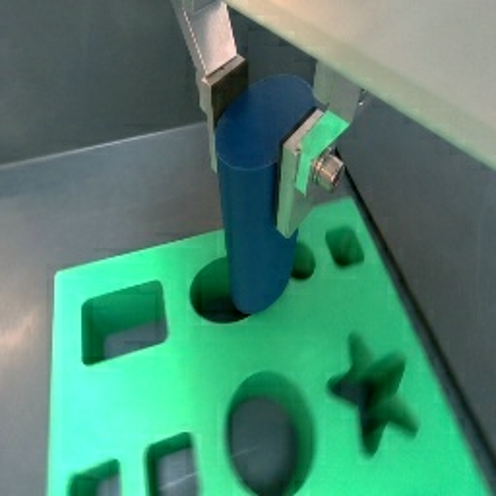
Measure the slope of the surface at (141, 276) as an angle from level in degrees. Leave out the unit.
1
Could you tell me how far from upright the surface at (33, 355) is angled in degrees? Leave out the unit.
90
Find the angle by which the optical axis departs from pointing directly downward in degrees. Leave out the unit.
34
